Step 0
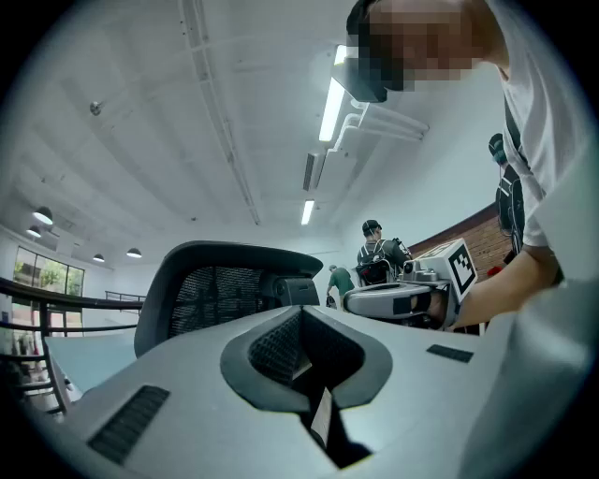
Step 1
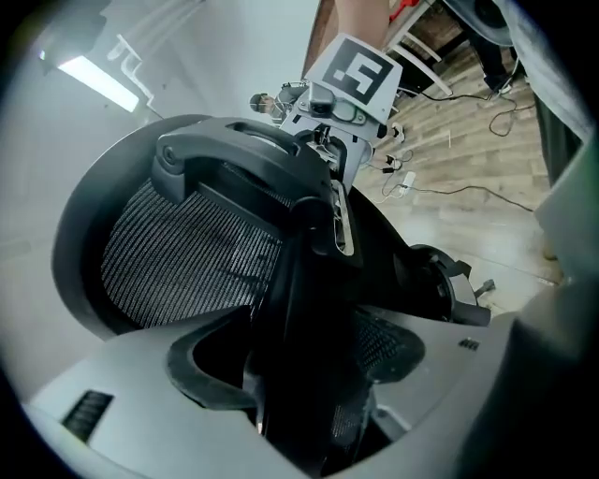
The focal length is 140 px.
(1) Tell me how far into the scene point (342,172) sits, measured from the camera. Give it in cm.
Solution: 18.2
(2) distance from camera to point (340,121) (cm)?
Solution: 14.4
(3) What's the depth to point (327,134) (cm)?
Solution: 16.2
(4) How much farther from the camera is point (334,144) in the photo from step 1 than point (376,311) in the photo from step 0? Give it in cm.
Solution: 5.0
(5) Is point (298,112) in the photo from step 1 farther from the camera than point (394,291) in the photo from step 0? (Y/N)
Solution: Y
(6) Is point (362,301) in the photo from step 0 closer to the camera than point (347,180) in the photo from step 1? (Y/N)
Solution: Y
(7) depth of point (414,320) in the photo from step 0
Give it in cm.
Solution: 11.7
